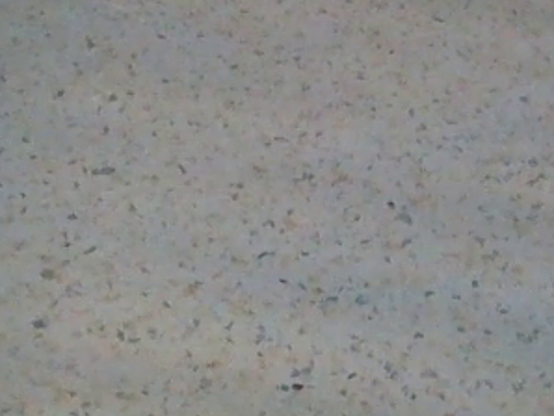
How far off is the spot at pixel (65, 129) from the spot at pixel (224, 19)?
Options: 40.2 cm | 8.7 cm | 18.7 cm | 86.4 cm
8.7 cm

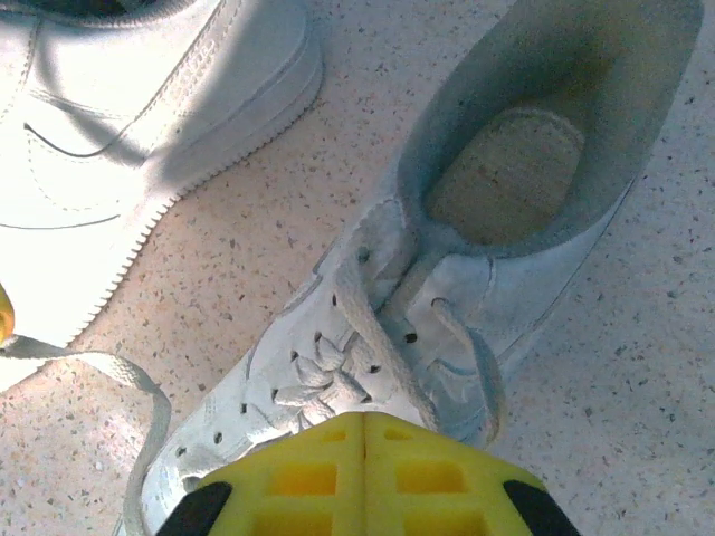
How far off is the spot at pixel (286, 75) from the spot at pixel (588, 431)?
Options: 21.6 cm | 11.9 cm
21.6 cm

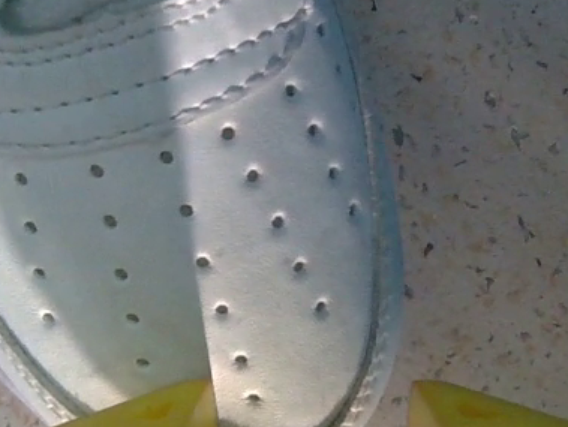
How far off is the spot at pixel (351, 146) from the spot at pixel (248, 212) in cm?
1.8 cm.

